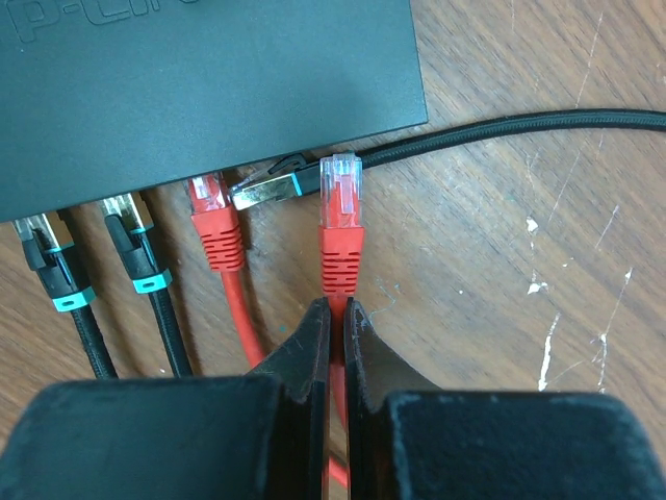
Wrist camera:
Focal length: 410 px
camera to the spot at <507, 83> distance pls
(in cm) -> I'd say 13.9 cm.
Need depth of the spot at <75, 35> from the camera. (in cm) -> Somewhere near 10.9 cm.
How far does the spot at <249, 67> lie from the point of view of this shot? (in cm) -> It's about 11.3 cm away.
